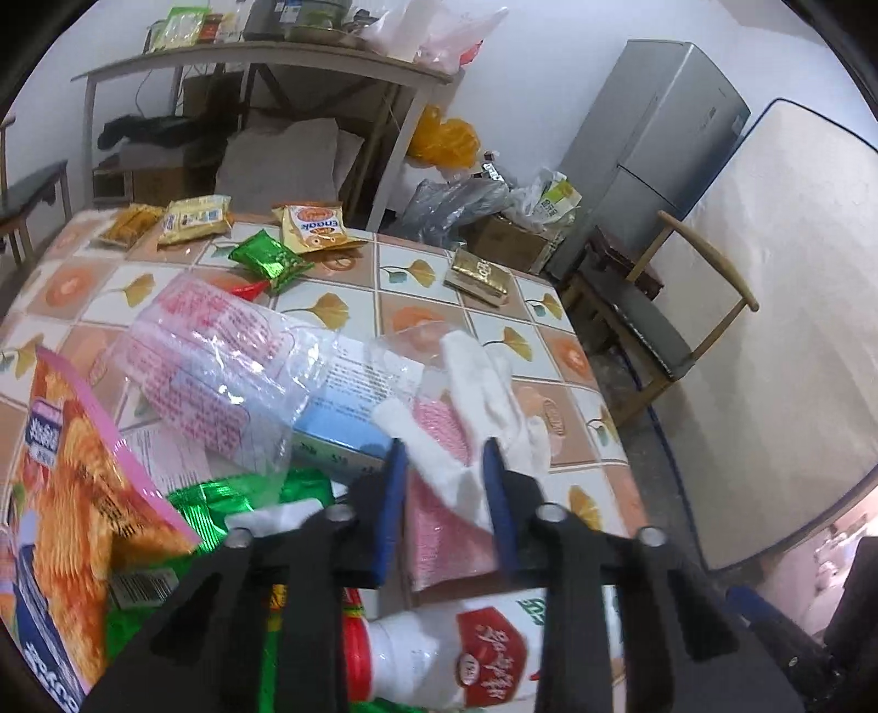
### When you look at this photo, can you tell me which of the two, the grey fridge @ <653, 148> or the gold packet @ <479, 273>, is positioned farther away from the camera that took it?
The grey fridge.

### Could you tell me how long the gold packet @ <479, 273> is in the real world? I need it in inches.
3.0 in.

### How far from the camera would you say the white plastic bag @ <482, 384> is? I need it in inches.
6.4 in.

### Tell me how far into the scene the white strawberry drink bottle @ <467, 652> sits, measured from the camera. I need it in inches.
3.6 in.

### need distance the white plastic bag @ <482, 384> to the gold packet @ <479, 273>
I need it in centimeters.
24.8 cm.

